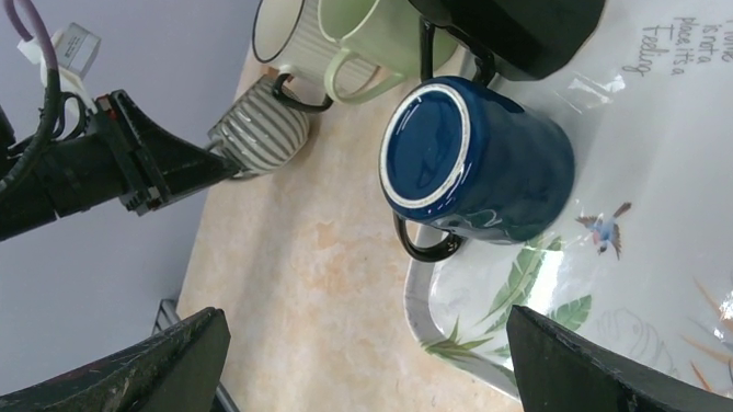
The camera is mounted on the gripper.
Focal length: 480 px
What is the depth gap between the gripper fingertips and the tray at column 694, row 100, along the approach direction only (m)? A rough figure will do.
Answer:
0.13 m
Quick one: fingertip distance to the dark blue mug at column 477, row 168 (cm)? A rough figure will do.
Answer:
12 cm
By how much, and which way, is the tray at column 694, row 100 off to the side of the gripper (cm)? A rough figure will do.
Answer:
right: 17 cm
